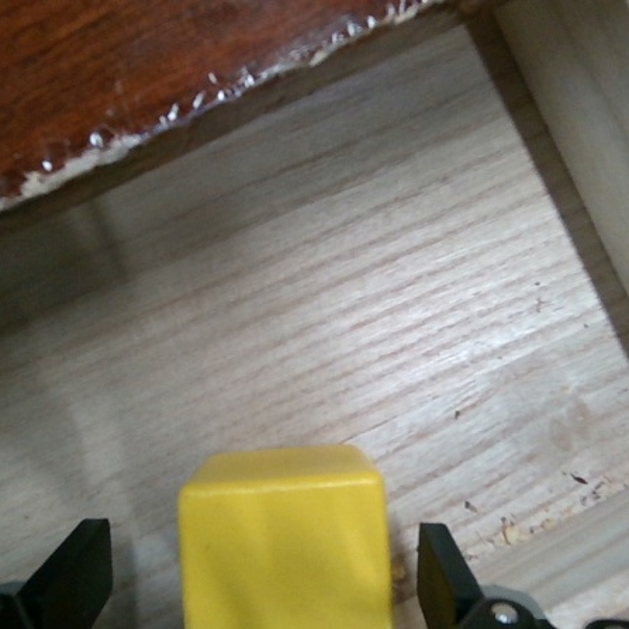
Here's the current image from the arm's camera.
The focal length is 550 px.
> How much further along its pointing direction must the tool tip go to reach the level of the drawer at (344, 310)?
roughly 0.021 meters
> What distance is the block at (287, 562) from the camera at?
roughly 0.125 meters
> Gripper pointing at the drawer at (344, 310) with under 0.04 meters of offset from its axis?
nope
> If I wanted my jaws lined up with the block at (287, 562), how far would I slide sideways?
right by 0.006 meters
